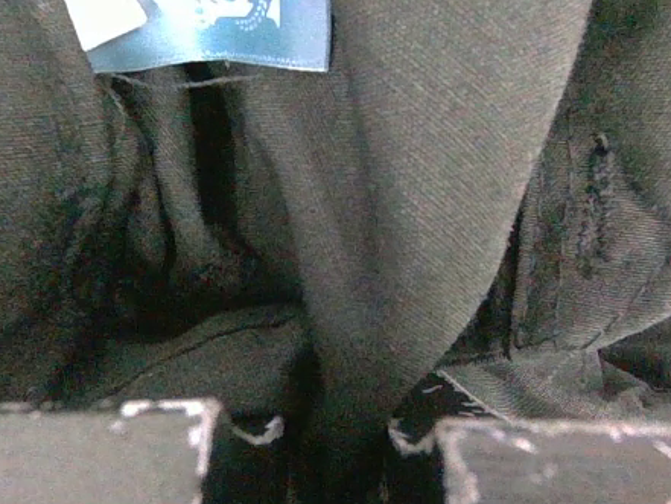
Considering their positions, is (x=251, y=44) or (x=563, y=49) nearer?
(x=563, y=49)

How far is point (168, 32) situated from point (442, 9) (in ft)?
0.168

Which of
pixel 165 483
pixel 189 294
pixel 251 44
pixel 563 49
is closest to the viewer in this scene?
pixel 165 483

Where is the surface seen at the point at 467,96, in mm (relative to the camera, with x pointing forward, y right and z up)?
(69, 16, 18)

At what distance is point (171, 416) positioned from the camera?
35 mm

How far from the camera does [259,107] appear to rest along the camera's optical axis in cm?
9.8

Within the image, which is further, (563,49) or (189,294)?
(189,294)

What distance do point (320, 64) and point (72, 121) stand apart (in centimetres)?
4.5

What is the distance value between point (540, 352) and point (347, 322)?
0.156 feet

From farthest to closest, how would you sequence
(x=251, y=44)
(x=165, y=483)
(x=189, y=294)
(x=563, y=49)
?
(x=189, y=294)
(x=251, y=44)
(x=563, y=49)
(x=165, y=483)

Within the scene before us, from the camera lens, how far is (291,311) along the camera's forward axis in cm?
11.2

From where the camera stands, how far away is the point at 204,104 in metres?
0.111

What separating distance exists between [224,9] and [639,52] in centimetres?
6.5

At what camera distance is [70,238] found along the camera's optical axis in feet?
0.345

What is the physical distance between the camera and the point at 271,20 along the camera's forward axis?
0.088 metres

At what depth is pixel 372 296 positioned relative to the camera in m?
0.083

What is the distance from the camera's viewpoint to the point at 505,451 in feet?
0.110

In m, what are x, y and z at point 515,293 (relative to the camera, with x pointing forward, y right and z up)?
(0.110, 0.033, -0.008)

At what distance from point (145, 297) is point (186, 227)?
0.018 meters

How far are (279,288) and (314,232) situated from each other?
3.0cm

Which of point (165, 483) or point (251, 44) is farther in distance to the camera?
point (251, 44)

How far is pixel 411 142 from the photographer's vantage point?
71mm

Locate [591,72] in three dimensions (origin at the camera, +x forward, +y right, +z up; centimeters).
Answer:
(9.5, 4.2, 2.9)
